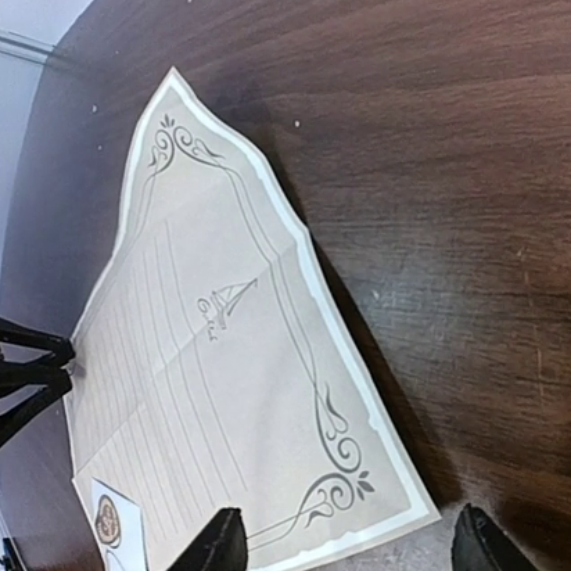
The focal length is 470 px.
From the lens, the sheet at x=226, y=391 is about 16.1 centimetres away.
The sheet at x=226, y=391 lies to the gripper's left.
